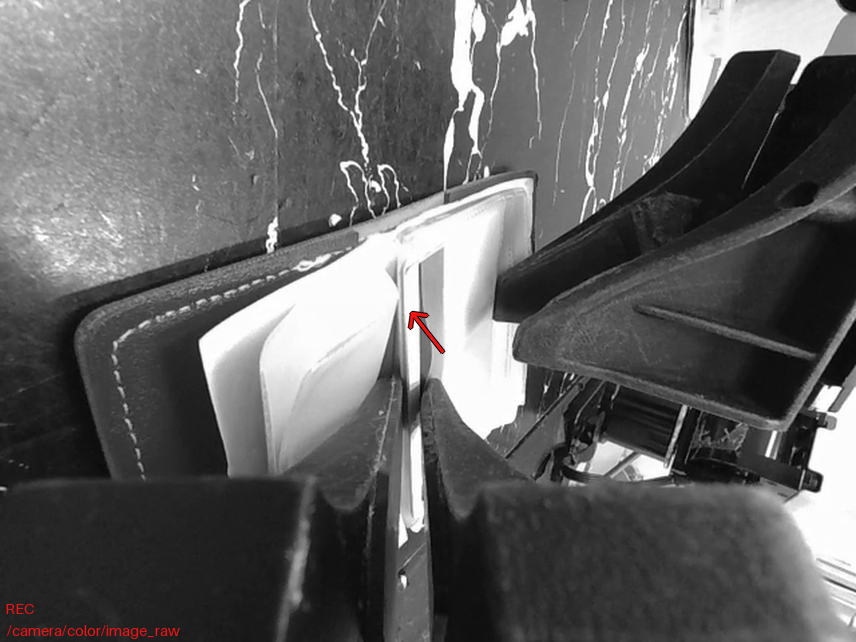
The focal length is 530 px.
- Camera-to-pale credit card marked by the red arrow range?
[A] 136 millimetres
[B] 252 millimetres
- A
